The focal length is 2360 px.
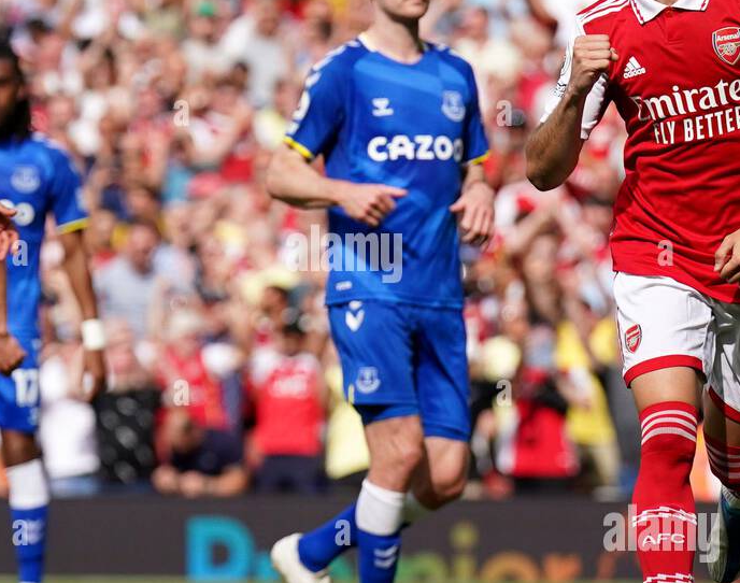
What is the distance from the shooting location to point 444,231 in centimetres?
1062

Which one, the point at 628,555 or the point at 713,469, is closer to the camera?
the point at 713,469

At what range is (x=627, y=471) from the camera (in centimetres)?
1883

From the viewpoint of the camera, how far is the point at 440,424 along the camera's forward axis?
10665mm

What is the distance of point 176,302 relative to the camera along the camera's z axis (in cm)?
1898

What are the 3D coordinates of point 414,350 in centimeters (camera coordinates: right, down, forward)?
(20, 26, 1059)

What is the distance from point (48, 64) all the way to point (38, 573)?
9.35 meters

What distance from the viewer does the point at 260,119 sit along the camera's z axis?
68.7ft

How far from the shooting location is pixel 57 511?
17.7 meters

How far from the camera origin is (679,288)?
810cm

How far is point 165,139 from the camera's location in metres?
20.7

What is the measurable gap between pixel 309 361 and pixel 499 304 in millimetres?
1589

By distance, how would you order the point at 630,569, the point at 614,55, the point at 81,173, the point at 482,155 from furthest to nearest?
the point at 81,173 → the point at 630,569 → the point at 482,155 → the point at 614,55

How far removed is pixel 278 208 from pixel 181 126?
137 cm

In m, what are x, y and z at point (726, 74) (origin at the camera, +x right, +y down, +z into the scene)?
(1.22, -0.74, 8.12)

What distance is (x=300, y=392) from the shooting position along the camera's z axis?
18.0 metres

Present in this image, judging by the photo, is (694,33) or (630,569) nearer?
(694,33)

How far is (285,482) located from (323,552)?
23.9 ft

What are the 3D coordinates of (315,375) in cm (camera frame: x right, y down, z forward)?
(-42, 65, 1804)

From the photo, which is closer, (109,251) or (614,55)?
(614,55)

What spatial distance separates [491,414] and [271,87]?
4.67 metres

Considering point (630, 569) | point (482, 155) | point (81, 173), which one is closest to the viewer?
point (482, 155)

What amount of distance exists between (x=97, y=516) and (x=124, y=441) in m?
0.64
